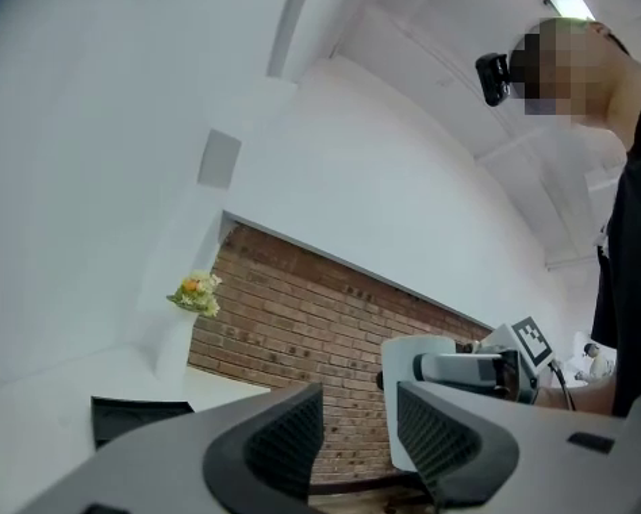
* **proximity winner pixel column 436, row 119 vs pixel column 399, row 252:** pixel column 399, row 252
* **estimated depth of pixel column 380, row 310:** 115.0 cm
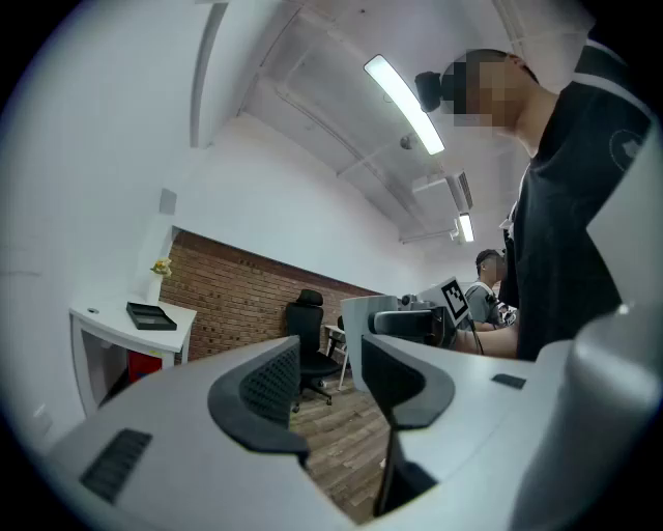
* **proximity winner pixel column 325, row 307 vs pixel column 341, row 380:** pixel column 341, row 380
* **estimated depth of pixel column 368, row 185:** 244.9 cm
